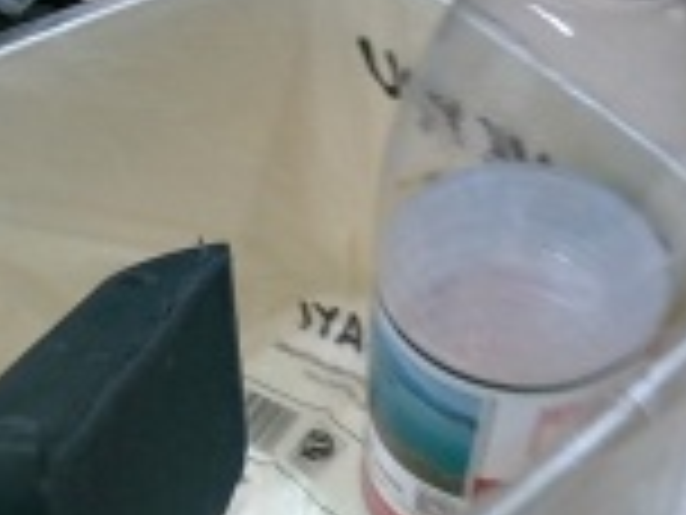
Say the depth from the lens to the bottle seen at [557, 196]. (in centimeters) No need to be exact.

16

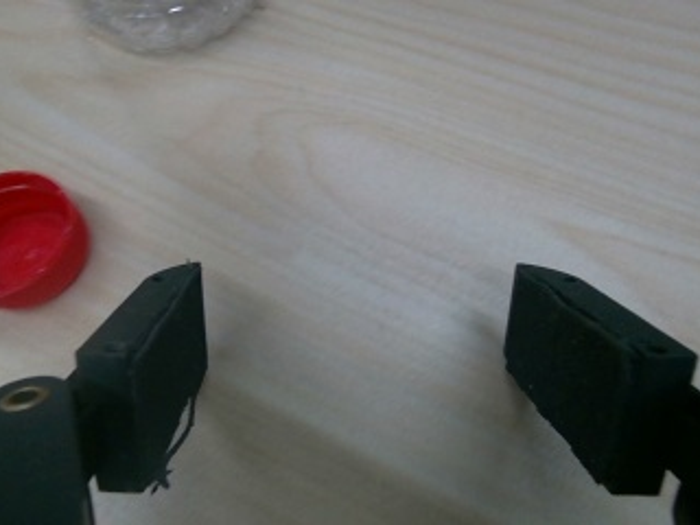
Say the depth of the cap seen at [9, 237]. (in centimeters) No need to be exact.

11

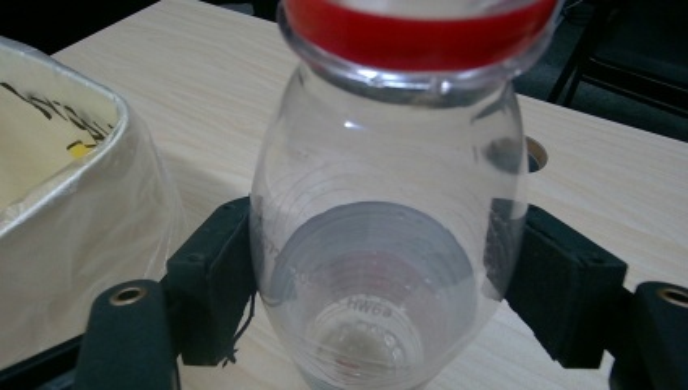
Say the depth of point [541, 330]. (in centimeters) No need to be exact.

8

